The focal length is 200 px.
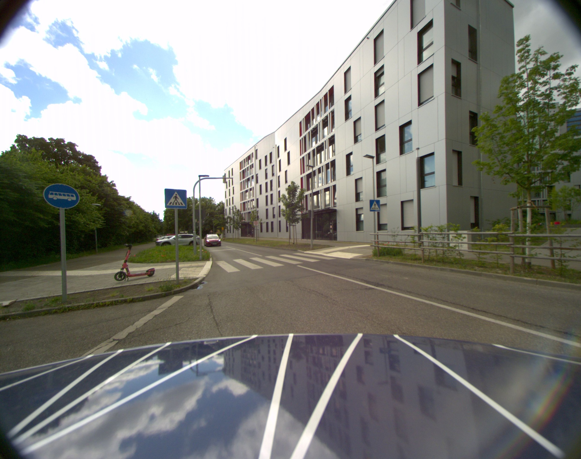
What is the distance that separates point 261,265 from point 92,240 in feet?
73.5

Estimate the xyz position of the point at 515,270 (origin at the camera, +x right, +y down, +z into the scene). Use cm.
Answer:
(687, 118, 626)

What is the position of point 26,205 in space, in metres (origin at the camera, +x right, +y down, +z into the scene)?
(-12.82, -1.28, 9.85)

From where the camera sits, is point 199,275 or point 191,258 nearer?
point 199,275

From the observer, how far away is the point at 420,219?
13.8 m

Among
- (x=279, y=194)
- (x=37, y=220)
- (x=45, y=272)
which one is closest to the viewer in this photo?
(x=45, y=272)

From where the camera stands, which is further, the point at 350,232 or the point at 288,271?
the point at 350,232

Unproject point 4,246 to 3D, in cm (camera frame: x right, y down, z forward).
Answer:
(-1535, 79, 1090)

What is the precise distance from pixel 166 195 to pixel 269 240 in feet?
79.7

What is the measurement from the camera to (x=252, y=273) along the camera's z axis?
27.2 feet

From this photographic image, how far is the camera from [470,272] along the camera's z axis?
6.48m

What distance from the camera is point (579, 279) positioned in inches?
208

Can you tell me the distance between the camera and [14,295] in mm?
6053

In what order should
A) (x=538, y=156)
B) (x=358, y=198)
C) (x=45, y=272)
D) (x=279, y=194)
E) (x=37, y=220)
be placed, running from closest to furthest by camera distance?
(x=538, y=156)
(x=45, y=272)
(x=37, y=220)
(x=358, y=198)
(x=279, y=194)

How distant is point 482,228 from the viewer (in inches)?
539

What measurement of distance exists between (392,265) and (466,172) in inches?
401

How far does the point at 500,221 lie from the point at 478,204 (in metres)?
1.71

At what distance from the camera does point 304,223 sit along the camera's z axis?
29626 mm

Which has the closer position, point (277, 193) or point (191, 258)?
point (191, 258)

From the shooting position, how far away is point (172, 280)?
293 inches

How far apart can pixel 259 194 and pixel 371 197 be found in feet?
106

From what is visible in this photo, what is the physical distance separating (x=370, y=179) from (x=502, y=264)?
39.7 feet

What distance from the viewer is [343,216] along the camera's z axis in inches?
843
